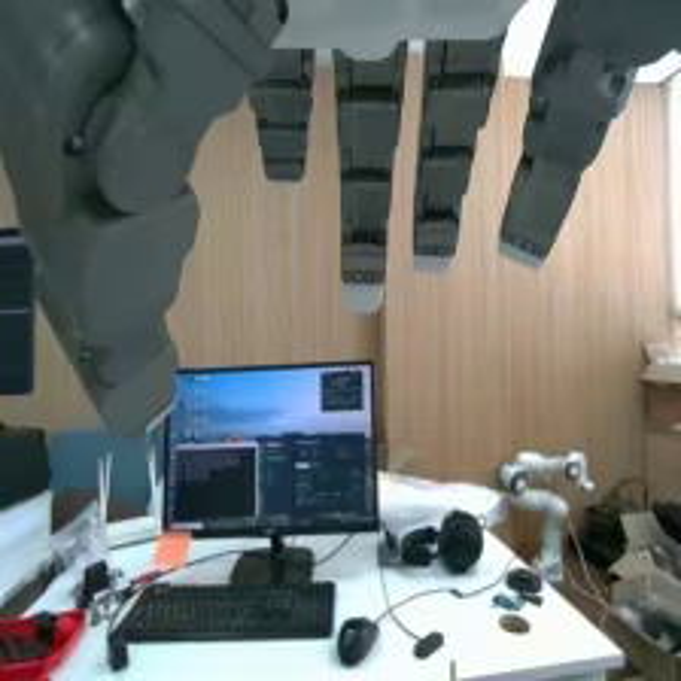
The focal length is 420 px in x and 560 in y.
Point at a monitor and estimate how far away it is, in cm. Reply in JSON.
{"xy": [259, 451], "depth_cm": 106.1}
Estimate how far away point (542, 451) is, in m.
2.884
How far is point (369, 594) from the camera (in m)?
0.946
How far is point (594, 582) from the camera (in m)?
2.645
